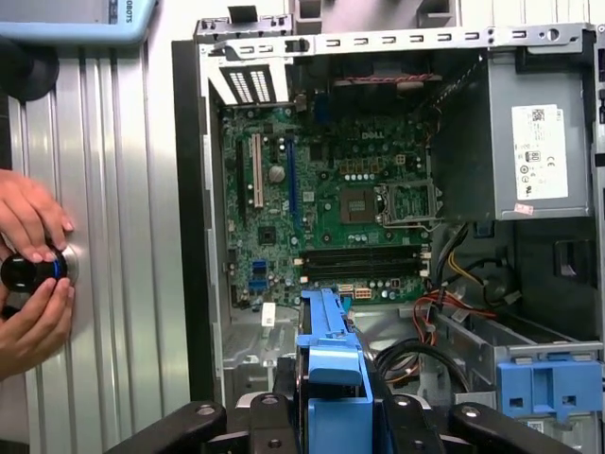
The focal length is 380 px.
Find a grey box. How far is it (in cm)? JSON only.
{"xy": [529, 142], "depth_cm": 30.9}
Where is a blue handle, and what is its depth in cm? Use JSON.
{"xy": [548, 388], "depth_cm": 30.1}
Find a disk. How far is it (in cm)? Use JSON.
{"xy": [331, 370], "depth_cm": 12.1}
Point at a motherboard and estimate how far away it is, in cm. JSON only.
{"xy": [331, 209], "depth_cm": 44.9}
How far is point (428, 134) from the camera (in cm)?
44.7
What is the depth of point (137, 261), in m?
0.47
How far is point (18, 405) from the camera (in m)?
0.48
